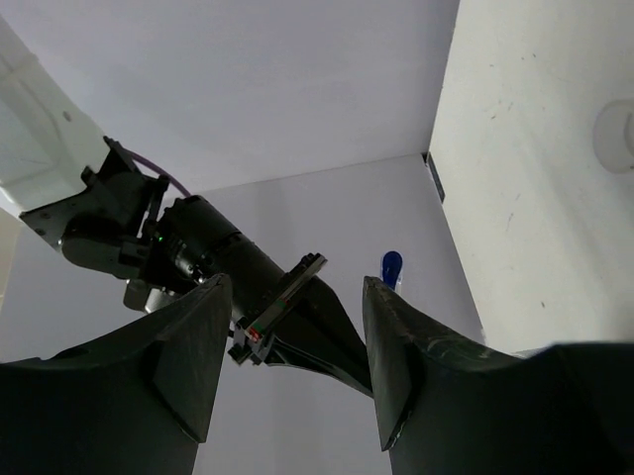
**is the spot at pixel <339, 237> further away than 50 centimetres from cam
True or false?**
True

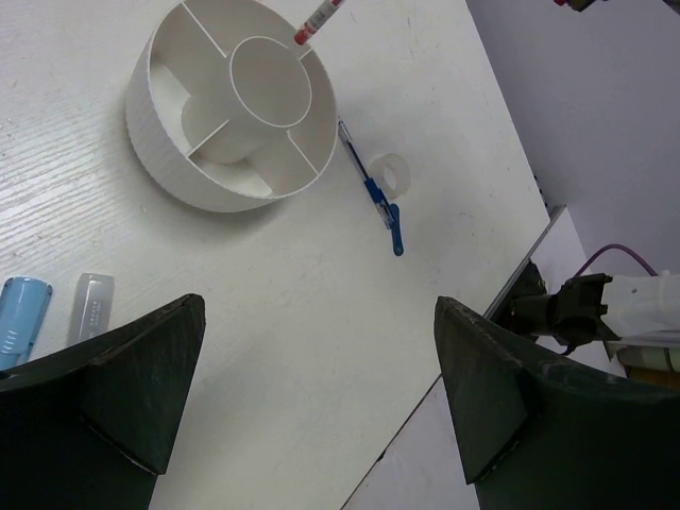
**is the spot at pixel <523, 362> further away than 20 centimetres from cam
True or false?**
False

